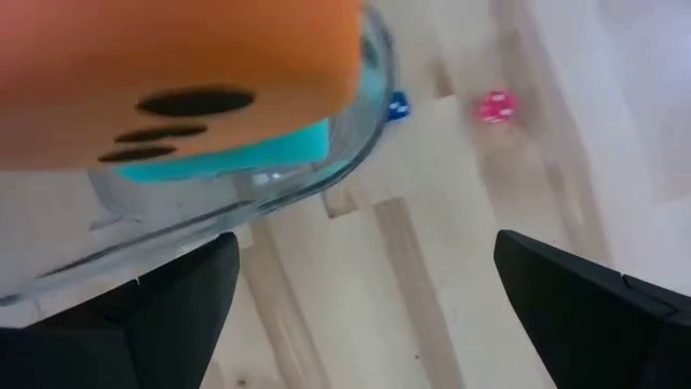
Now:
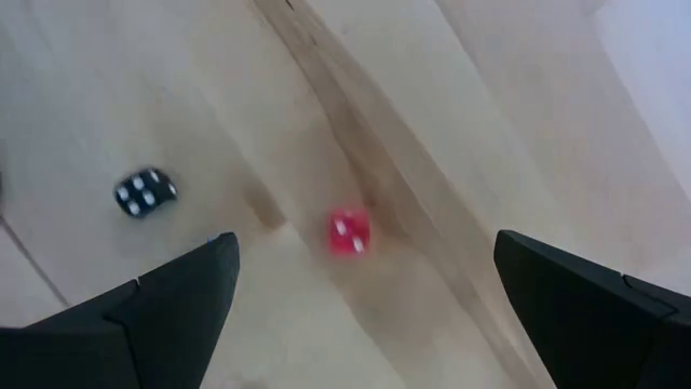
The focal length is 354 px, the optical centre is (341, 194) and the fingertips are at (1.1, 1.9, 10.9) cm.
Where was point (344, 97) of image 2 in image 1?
[514, 26]
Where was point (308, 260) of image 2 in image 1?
[459, 126]
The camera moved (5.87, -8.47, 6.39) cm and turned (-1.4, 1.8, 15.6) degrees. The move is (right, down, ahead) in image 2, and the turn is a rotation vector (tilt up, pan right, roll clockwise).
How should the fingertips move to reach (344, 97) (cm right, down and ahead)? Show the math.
Match in image 1: (514, 26)
Lens distortion: small
Corrected for the turn = (514, 26) rotated by (1.4, -1.8, -15.6) degrees = (450, -22)
Shift in y = -22 - 97 = -119 px
Pixels from centre = -22 - 194 = -216 px
Depth = (focal length · move down - pixels from centre · move ahead) / shift = (354 · (-8.47) - (-216) · 6.39) / (-119) = (-2998.38 - (-1380.24)) / (-119) = -1618.14 / (-119) = 13.6 cm
Right of the camera = (x - centre x) · depth / focal length = (344 - 341) · 13.6 / 354 = 0.1 cm
Down from the camera = (y - centre y) · depth / focal length = (97 - 194) · 13.6 / 354 = -3.7 cm
Offset = (right, down, depth) - fingertips = (0.1, -3.7, 13.6) - (1.1, 1.9, 10.9) = (-1.0, -5.6, 2.7) cm
Is that point where the fingertips would close? no
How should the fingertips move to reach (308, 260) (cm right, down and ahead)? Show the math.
Match in image 1: (459, 126)
Lens distortion: small
Corrected for the turn = (459, 126) rotated by (1.4, -1.8, -15.6) degrees = (424, 90)
Shift in y = 90 - 260 = -170 px
Pixels from centre = 90 - 194 = -104 px
Depth = (focal length · move down - pixels from centre · move ahead) / shift = (354 · (-8.47) - (-104) · 6.39) / (-170) = (-2998.38 - (-664.56)) / (-170) = -2333.82 / (-170) = 13.7 cm
Right of the camera = (x - centre x) · depth / focal length = (308 - 341) · 13.7 / 354 = -1.3 cm
Down from the camera = (y - centre y) · depth / focal length = (260 - 194) · 13.7 / 354 = 2.6 cm
Offset = (right, down, depth) - fingertips = (-1.3, 2.6, 13.7) - (1.1, 1.9, 10.9) = (-2.4, 0.7, 2.8) cm
Is that point where the fingertips would close? no
